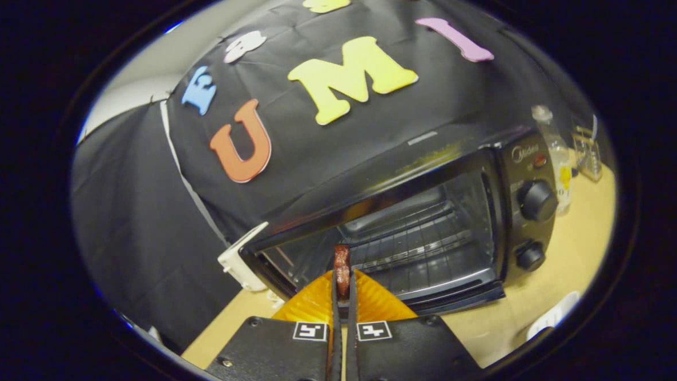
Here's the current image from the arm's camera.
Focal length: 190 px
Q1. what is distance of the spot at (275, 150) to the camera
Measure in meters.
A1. 0.576 meters.

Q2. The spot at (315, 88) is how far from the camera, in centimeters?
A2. 49.2 centimeters.

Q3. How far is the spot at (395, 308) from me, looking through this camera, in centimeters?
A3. 7.7 centimeters.

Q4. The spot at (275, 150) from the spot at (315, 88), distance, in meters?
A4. 0.266 meters.

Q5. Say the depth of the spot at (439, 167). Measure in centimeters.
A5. 11.9 centimeters.

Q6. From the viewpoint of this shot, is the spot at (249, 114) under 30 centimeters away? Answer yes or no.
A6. No.

